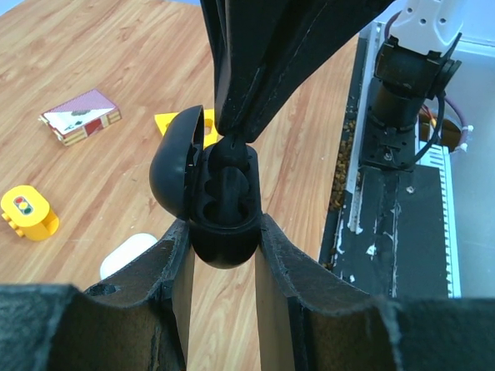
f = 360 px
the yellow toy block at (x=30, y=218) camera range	382mm.
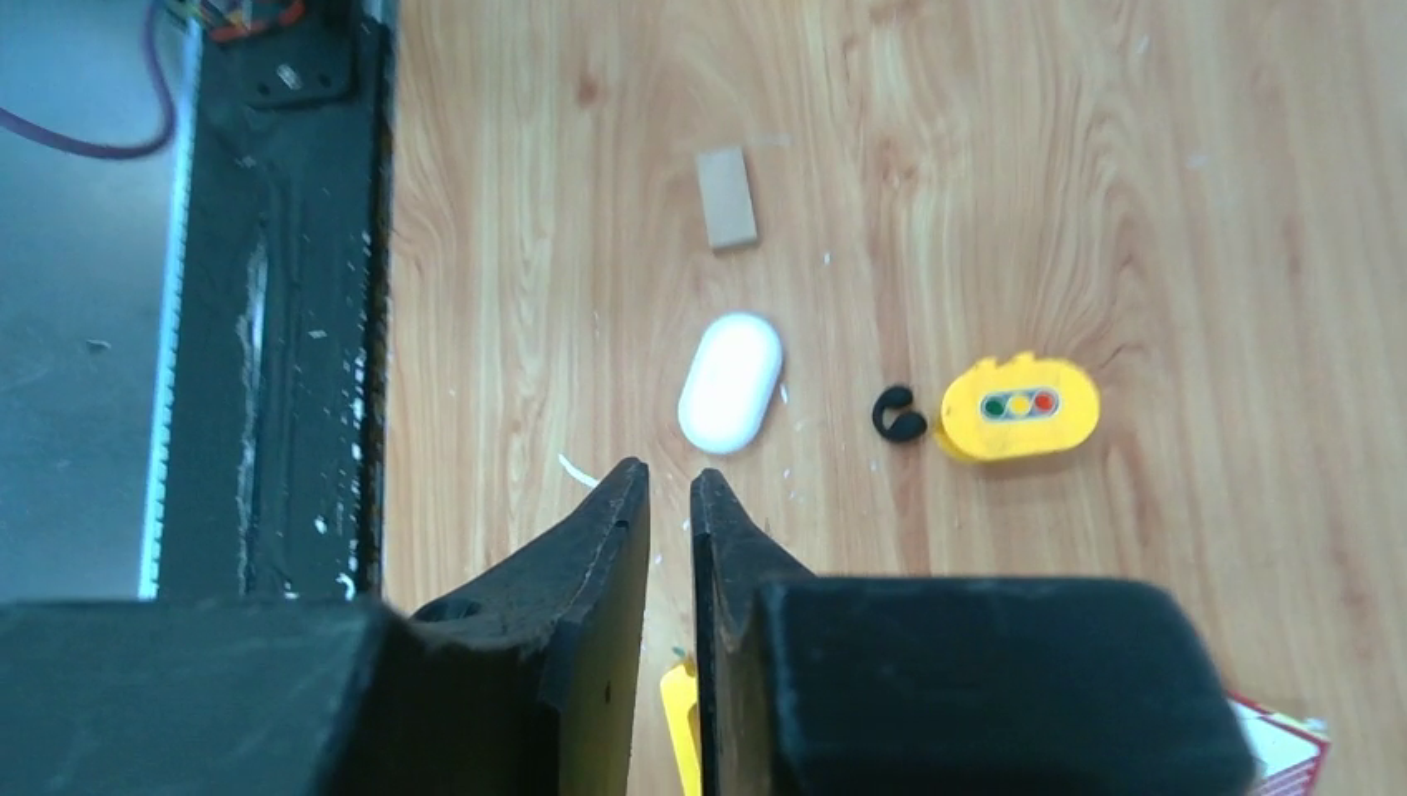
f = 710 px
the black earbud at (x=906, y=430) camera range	325mm.
